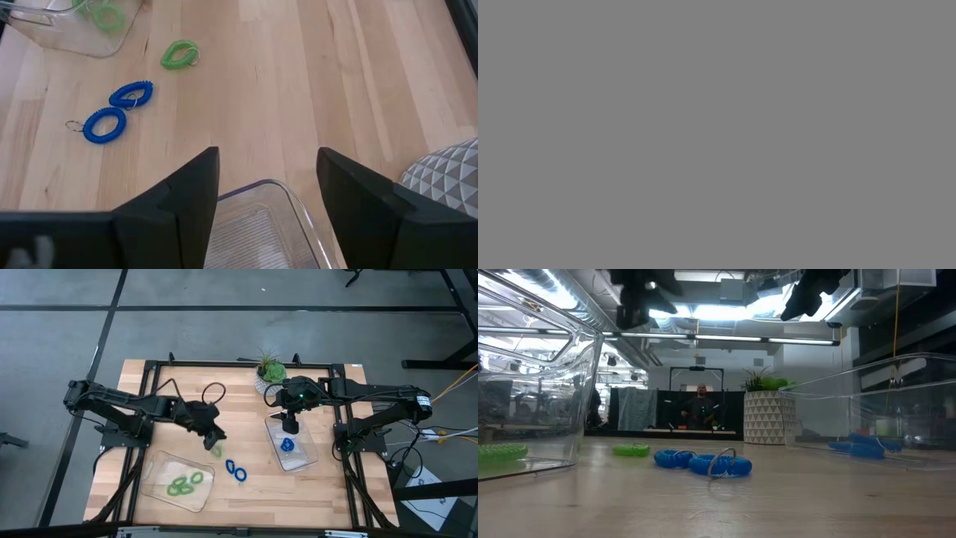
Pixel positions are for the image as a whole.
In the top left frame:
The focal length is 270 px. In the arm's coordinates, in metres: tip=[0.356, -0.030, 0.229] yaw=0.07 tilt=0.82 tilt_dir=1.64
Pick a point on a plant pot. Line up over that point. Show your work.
Plant pot: pixel (459, 170)
Going straight down, the gripper lands at: (249, 223)
Gap right in the picture: about 0.181 m
Gap up in the picture: about 0.033 m
Picture right, in the arm's axes = (cos(yaw), sin(yaw)) = (cos(0.07), sin(0.07)) = (0.998, 0.070)
Picture up, in the arm's axes = (-sin(yaw), cos(yaw)) = (-0.070, 0.998)
Move = gap right * picture right + gap up * picture up = 0.181 * (0.998, 0.070) + 0.033 * (-0.070, 0.998) = (0.178, 0.046) m
New position = tip + move = (0.356, -0.030) + (0.178, 0.046) = (0.534, 0.016) m
Distance to move = sqrt(0.178^2 + 0.046^2) = 0.184 m
Already lined up (within 0.02 m)? 0.184 >= 0.02, so no
